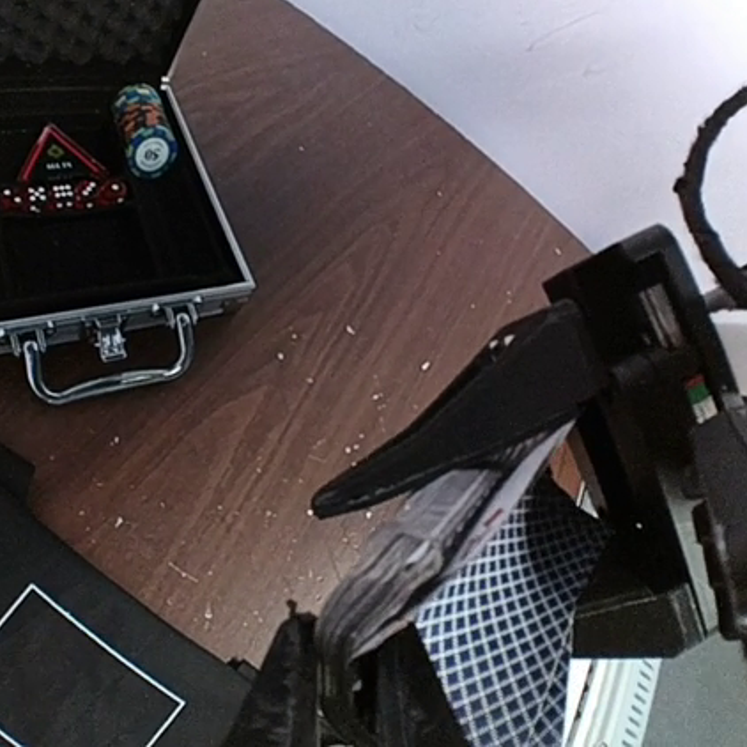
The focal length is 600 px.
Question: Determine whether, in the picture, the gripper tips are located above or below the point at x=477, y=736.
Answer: above

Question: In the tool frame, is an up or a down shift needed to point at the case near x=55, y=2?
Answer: up

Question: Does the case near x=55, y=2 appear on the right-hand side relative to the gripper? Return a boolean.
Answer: false

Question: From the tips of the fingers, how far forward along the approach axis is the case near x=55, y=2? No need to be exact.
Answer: around 0.33 m

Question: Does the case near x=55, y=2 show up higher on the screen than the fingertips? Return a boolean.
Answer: true

